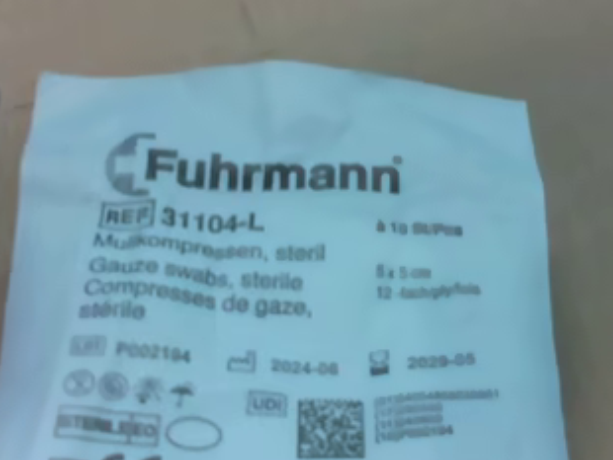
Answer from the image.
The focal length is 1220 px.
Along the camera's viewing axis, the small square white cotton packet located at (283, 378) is 150 mm out.
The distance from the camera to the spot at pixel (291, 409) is 147 mm.
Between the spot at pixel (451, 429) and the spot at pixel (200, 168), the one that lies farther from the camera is the spot at pixel (200, 168).
